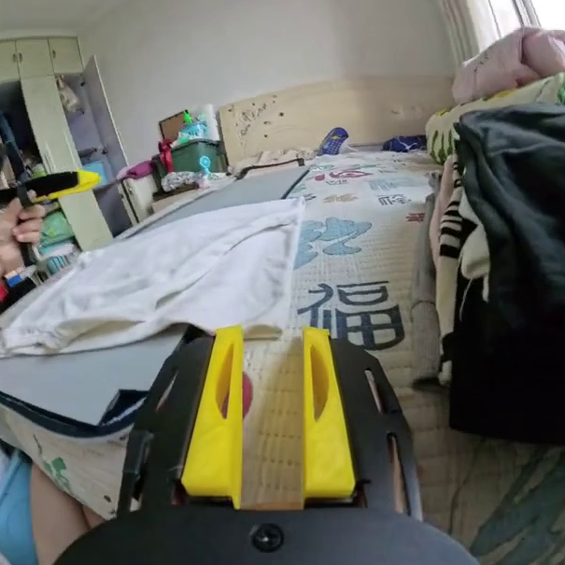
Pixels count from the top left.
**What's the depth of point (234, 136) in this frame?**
The depth is 121.5 inches.

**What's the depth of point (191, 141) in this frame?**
The depth is 109.6 inches.

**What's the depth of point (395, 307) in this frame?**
The depth is 11.5 inches.

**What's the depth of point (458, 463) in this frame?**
The depth is 5.2 inches.

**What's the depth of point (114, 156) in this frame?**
The depth is 136.0 inches.

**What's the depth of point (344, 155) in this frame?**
The depth is 91.6 inches.

